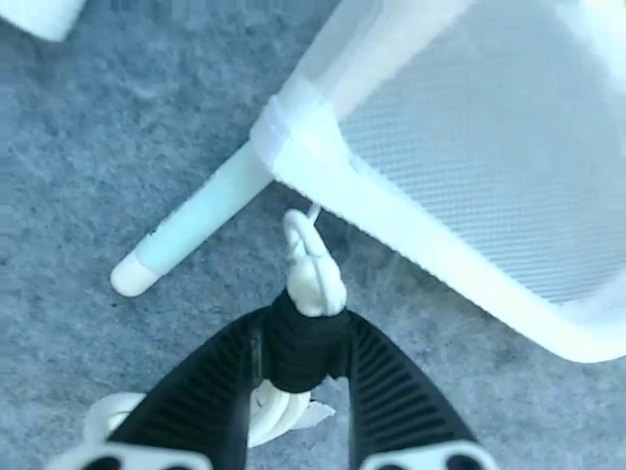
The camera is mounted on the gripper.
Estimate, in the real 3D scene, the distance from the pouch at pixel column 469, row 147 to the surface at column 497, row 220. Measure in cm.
2.4 centimetres

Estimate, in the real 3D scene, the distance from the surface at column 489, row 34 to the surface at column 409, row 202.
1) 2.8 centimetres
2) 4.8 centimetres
2)

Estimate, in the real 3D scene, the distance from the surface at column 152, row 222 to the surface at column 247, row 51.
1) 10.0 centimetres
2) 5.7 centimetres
2)

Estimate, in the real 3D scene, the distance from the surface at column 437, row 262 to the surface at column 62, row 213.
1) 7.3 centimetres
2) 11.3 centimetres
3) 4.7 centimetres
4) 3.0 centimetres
2)

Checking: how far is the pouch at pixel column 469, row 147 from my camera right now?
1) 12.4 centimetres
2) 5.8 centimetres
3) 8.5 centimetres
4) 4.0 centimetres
1)

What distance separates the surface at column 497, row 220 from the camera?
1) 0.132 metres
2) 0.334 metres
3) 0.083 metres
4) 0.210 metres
1)

